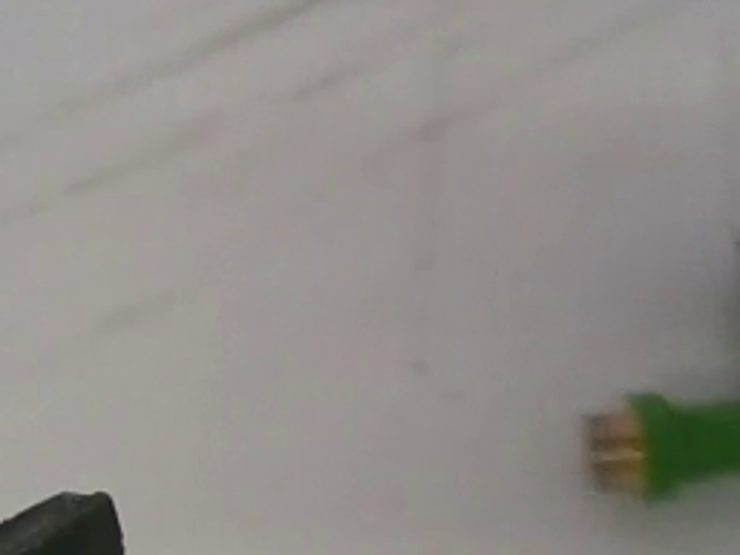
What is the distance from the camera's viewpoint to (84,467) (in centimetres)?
31.1

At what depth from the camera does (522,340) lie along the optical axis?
0.314 m

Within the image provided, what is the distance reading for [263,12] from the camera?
39.4cm

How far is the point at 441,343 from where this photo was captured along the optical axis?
317 millimetres

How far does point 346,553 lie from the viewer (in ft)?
0.943

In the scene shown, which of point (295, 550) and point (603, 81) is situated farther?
point (603, 81)

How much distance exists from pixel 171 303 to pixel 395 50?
0.372 ft

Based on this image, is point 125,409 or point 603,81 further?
point 603,81

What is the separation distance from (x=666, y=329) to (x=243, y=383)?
0.119 metres

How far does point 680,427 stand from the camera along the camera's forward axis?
270 mm

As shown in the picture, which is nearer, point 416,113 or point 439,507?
point 439,507

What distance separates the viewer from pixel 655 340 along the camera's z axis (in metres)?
0.308

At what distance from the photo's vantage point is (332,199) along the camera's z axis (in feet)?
1.145

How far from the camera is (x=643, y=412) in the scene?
0.273 metres

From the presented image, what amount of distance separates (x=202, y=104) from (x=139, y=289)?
2.76 inches

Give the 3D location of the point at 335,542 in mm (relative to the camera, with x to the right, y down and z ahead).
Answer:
(-9, 69, 289)

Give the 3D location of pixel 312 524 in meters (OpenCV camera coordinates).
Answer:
(-0.015, 0.065, 0.293)

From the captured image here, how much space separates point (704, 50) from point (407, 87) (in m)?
0.096

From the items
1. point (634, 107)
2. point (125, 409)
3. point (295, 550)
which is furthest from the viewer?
point (634, 107)

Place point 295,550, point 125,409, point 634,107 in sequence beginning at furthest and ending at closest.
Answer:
point 634,107 > point 125,409 > point 295,550

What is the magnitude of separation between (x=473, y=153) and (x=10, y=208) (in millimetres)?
145

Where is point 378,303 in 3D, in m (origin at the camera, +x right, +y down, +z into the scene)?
(0.003, 0.008, 0.327)

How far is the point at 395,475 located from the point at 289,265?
7.5cm
